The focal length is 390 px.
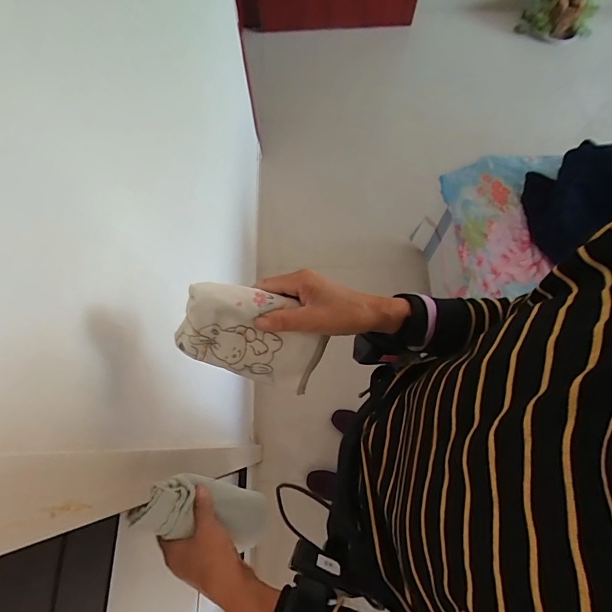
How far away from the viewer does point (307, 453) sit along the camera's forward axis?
4.580ft

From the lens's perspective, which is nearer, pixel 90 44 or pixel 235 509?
pixel 235 509

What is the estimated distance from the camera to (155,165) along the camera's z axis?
1.24 m

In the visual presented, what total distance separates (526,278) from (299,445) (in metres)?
0.91

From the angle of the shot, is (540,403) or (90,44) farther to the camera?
(90,44)

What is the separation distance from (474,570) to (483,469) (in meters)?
0.06

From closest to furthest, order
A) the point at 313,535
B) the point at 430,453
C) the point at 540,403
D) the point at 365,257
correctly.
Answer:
1. the point at 540,403
2. the point at 430,453
3. the point at 313,535
4. the point at 365,257

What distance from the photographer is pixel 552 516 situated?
0.20 m

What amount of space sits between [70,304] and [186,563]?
50.29 inches

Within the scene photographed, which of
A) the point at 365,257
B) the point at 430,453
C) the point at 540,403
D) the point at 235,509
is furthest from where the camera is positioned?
the point at 365,257

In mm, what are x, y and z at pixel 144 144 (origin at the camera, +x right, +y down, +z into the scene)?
(-468, -468, 1120)

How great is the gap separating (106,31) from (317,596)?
1.16 meters

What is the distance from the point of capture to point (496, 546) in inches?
8.53

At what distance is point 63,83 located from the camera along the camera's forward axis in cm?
100.7

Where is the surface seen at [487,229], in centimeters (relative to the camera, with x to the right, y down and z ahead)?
(49.5, -20.9, 105.8)

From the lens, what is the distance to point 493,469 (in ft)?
0.76

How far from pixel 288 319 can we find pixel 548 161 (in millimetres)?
1174

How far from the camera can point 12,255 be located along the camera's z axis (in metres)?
1.21

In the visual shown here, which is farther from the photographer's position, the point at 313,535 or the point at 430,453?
the point at 313,535

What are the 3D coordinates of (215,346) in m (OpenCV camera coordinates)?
(-0.089, 0.040, 0.380)

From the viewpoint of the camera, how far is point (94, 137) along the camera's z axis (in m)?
1.09

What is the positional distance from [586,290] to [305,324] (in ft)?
0.72

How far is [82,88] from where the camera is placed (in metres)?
1.01
